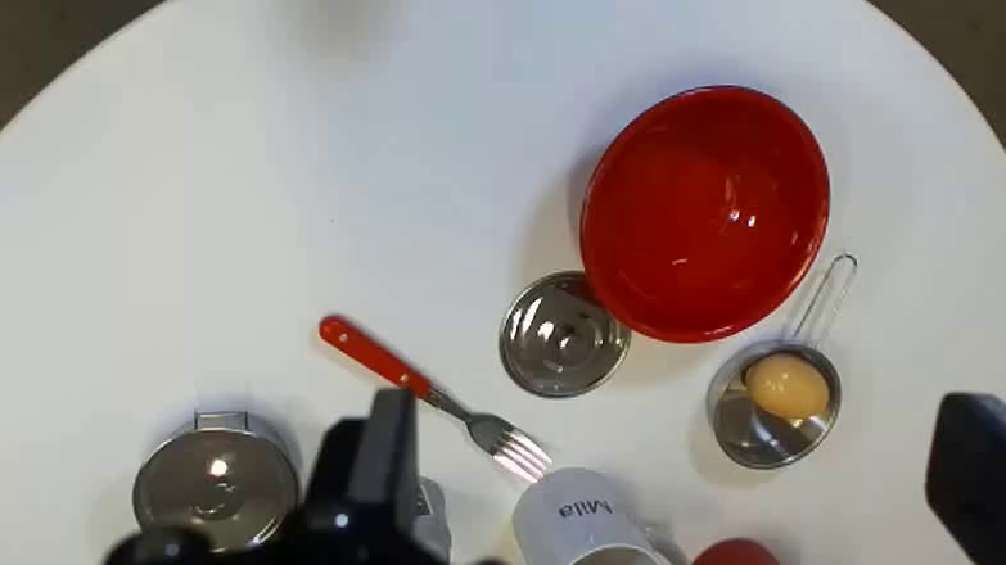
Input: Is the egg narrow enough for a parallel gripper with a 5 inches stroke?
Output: Yep
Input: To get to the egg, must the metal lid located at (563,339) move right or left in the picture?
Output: right
